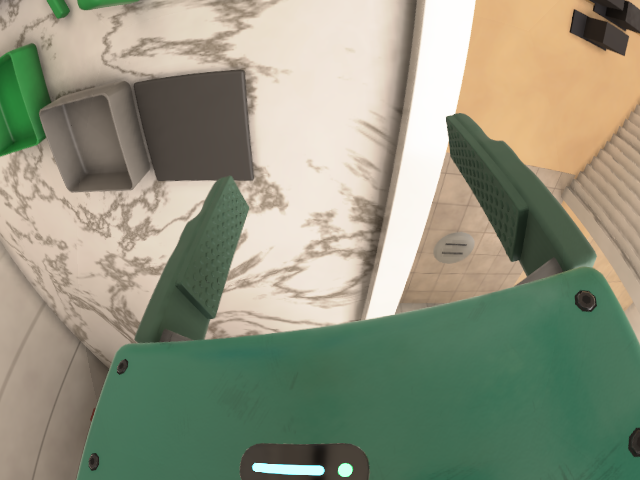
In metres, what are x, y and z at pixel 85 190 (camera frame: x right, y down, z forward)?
(-0.319, -0.067, 0.333)

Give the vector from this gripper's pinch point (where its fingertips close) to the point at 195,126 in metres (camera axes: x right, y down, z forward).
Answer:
(-0.153, -0.096, 0.181)

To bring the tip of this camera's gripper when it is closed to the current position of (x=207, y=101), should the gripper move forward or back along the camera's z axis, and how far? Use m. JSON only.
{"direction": "forward", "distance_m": 0.160}

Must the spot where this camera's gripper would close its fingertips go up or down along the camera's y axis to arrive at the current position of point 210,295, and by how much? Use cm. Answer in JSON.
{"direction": "down", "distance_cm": 5.7}

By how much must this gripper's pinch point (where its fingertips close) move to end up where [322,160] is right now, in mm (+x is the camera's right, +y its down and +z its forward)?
(-6, -59, 219)

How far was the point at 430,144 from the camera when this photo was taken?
1.006 ft

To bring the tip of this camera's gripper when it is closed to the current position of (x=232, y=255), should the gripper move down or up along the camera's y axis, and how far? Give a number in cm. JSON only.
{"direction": "down", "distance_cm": 4.3}

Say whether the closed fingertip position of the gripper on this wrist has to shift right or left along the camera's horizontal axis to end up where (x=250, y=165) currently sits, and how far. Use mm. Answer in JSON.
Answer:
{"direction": "left", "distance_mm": 93}

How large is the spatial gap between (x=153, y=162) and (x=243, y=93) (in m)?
0.156

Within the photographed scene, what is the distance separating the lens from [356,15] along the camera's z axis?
0.245m

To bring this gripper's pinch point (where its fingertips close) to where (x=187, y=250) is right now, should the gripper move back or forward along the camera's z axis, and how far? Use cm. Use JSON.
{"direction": "back", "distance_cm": 3.3}

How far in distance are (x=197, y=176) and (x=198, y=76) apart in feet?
0.429

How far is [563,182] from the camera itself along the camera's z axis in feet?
4.422

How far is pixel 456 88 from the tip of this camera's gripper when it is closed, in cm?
20.9

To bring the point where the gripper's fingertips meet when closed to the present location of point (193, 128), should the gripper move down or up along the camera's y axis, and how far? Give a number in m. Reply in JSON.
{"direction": "up", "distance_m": 0.094}

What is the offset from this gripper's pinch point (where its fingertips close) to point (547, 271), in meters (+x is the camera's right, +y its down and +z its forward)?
(0.044, 0.043, -0.083)

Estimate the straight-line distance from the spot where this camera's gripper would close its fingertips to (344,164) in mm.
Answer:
229

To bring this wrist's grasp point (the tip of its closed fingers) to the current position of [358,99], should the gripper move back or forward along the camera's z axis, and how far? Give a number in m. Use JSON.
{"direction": "forward", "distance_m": 0.165}

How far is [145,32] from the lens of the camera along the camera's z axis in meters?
0.247

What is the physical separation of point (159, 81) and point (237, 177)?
0.153 meters
